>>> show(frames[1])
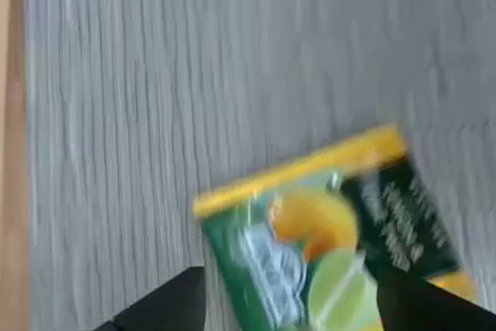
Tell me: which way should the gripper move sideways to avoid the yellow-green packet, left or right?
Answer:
left
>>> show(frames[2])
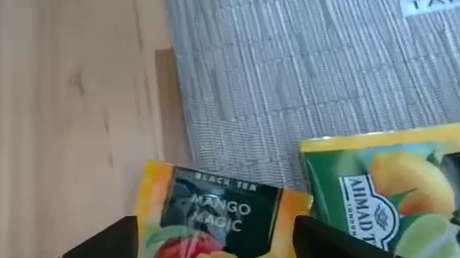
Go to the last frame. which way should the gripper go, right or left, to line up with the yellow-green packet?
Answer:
right
